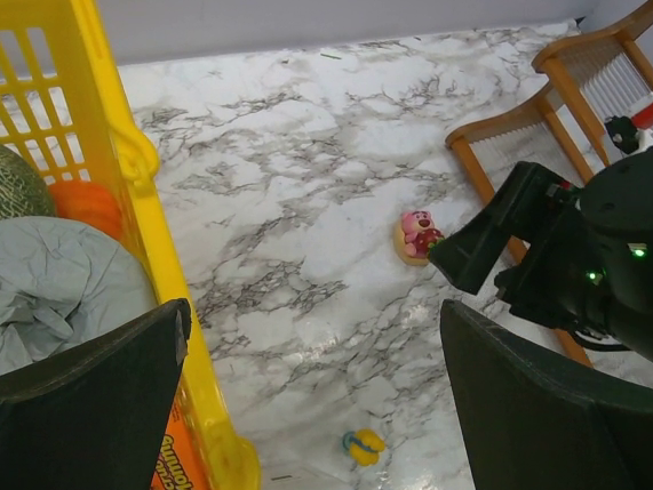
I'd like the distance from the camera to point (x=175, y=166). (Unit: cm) 50.4
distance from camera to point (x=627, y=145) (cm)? 29.5
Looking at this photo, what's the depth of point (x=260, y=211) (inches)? 20.0
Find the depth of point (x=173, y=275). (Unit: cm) 22.8
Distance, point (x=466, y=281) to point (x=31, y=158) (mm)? 363
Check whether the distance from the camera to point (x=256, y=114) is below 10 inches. No
